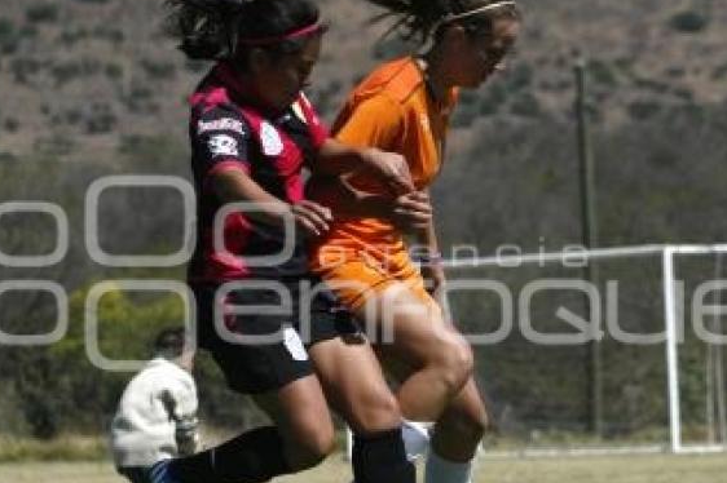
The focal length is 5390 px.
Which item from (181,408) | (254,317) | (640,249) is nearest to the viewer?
(254,317)

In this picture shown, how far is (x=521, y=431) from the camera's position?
66680 millimetres

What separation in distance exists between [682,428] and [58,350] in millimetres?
14193

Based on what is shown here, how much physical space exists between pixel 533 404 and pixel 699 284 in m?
2.64

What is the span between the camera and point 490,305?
6894 cm

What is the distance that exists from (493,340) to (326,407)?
50.3 m

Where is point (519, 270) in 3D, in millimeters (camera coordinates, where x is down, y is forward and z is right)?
(377, 69878, 2020)

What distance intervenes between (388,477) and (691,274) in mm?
50063

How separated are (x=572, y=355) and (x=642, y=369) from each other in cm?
204

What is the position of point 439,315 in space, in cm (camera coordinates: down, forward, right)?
(25, 1777, 25)

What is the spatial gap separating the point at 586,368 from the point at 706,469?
1403 cm

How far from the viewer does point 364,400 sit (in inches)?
672

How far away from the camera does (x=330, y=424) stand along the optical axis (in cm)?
1711

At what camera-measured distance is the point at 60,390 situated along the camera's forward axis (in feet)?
247

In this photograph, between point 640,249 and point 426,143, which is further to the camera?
point 640,249

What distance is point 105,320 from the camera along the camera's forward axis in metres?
79.9

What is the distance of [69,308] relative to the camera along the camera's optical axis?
7999 cm

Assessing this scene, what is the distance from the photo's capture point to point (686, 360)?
65127 mm

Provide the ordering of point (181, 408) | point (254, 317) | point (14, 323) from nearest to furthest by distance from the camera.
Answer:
point (254, 317)
point (181, 408)
point (14, 323)

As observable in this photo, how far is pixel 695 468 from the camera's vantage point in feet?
178

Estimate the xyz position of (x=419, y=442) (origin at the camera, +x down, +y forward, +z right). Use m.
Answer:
(0.68, 18.28, 0.19)

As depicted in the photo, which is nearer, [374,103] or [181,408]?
[374,103]

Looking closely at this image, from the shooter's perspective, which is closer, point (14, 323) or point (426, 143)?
point (426, 143)
